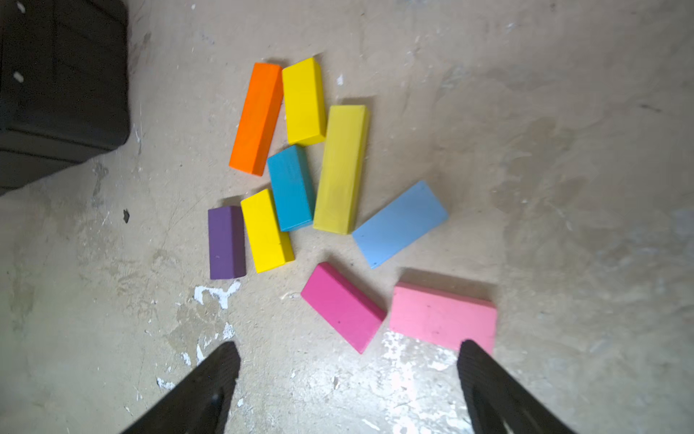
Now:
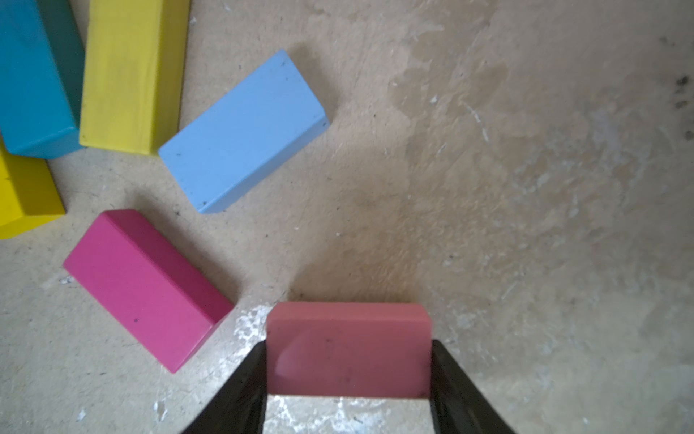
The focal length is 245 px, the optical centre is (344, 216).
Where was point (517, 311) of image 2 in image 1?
[606, 363]
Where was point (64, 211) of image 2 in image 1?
[294, 258]
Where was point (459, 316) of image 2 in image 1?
[551, 359]
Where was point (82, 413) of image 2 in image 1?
[293, 374]
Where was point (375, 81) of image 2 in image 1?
[479, 189]
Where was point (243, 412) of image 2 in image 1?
on the gripper
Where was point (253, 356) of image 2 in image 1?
on the gripper
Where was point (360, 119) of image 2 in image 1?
[469, 213]
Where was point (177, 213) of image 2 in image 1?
[352, 264]
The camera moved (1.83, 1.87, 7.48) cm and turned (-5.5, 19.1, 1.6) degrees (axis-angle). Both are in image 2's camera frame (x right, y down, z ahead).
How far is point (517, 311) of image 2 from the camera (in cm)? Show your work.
Same point in image 1: (606, 363)
Lens distortion: small, but non-square pixels can throw off triangulation
Estimated depth ≈ 10.6 cm
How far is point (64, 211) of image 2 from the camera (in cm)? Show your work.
Same point in image 1: (294, 258)
Lens distortion: small
Corrected for the turn = (294, 258) rotated by (5.5, -19.1, -1.6) degrees = (201, 241)
Disparity in x = 201 − 64 = 137 px
Pixels from centre = 201 − 344 = -143 px
Depth = (focal length × move right − pixels from centre × move ahead) / disparity = (245 × 1.83 − (-143) × 7.48) / 137 = (448.35 − (-1069.64)) / 137 = 1517.99 / 137 = 11.1 cm
